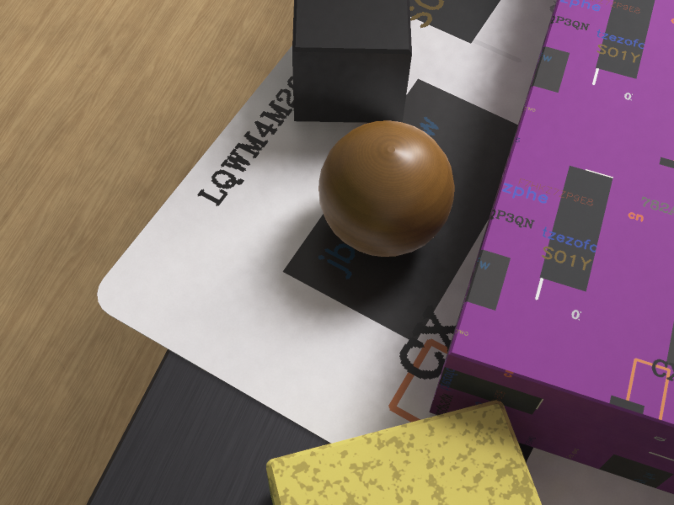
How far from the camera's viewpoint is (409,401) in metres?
0.366

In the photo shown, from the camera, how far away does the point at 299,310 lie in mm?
384

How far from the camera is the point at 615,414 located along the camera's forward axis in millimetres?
306

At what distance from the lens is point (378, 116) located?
42.7cm

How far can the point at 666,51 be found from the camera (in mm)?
378

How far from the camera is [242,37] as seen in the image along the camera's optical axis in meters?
1.309

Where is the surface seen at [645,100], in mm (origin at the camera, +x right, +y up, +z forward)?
(124, 61, 365)

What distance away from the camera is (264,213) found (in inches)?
16.02

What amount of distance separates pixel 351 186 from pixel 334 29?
0.262 feet

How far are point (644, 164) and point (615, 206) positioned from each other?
0.078ft

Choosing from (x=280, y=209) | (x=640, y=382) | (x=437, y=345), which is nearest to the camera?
(x=640, y=382)

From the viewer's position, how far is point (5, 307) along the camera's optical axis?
43.02 inches

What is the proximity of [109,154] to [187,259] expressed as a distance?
854mm

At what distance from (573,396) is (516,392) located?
0.82 inches

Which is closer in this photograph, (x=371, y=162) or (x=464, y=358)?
(x=464, y=358)

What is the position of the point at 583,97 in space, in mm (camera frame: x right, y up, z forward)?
(99, 62, 365)

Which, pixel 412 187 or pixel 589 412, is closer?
pixel 589 412
